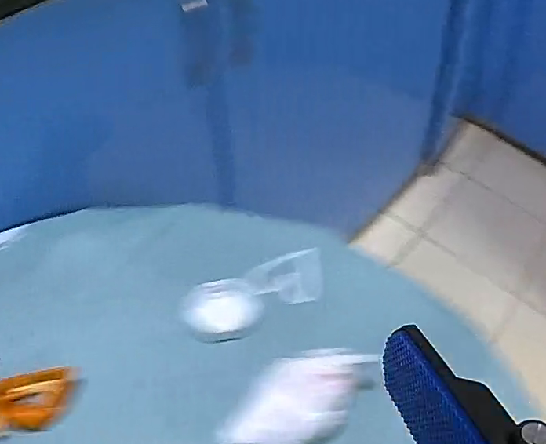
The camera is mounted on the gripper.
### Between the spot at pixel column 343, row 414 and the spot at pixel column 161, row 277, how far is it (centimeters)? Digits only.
15.1

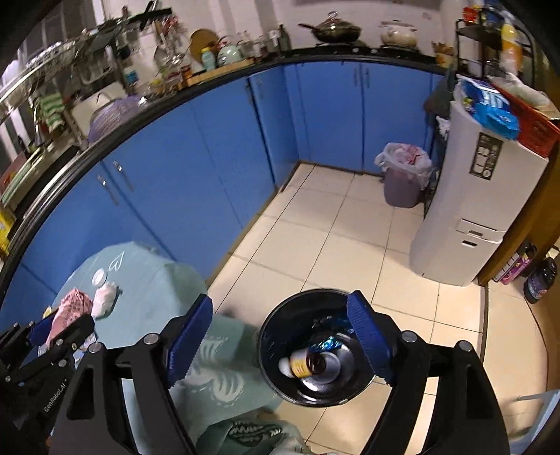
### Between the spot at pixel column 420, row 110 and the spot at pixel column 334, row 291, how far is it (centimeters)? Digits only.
106.3

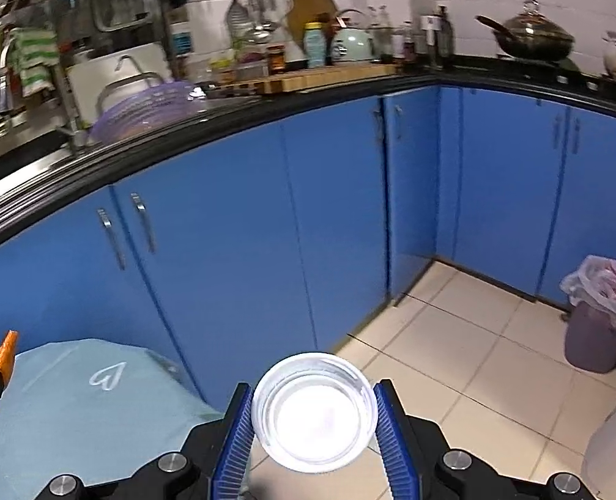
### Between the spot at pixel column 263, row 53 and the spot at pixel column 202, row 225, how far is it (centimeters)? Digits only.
80.4

